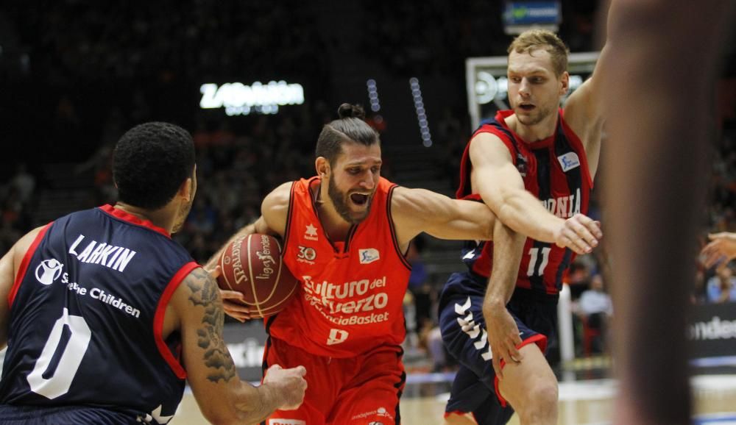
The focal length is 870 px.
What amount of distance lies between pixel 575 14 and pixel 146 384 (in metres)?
19.4

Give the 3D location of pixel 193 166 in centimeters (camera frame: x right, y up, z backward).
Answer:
(-62, 16, -307)

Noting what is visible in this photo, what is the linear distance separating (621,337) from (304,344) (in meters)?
3.52

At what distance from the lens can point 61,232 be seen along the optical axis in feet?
9.68

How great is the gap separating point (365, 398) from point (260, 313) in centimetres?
65

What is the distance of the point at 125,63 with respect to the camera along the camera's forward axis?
63.8 ft

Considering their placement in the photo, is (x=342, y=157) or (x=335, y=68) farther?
(x=335, y=68)

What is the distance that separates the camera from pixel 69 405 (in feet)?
8.85

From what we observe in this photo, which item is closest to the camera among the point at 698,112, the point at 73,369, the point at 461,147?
the point at 698,112

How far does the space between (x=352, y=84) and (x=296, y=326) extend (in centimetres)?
1636

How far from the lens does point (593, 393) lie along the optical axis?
27.2 feet

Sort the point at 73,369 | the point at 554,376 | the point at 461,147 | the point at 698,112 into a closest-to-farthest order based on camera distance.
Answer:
the point at 698,112 < the point at 73,369 < the point at 554,376 < the point at 461,147

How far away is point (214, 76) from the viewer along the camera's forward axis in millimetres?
19016

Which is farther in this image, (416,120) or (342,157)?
(416,120)

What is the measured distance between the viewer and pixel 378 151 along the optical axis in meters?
4.07

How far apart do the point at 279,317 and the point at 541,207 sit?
154cm

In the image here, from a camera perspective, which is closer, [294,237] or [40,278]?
[40,278]

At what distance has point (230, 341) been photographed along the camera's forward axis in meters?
10.1

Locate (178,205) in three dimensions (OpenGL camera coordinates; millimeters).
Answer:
(-675, 25, -3082)

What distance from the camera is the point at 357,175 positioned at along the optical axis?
4.00 meters

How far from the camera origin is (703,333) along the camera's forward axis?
33.6 feet

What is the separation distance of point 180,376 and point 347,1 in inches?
779

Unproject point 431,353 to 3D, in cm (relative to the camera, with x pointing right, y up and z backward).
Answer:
(80, -177, -1088)
